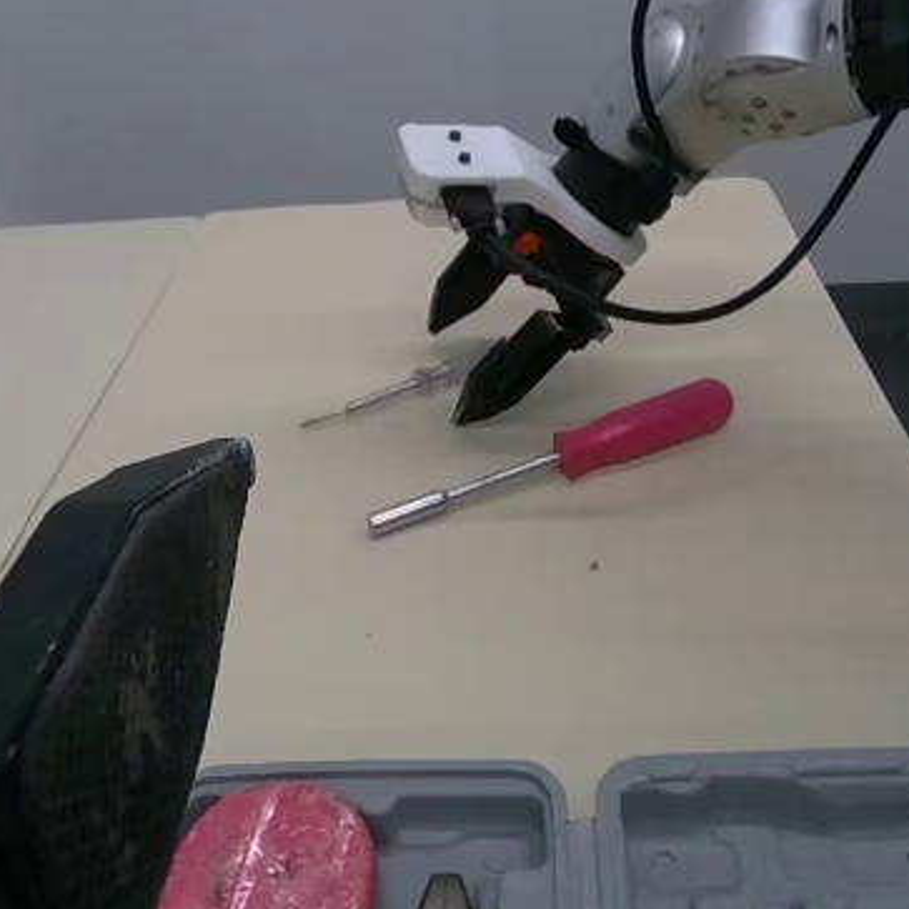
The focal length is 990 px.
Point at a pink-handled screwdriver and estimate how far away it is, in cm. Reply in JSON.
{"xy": [697, 409], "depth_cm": 43.4}
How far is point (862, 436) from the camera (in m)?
0.436
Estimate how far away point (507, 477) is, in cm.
42.0
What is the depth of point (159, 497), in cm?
7.8
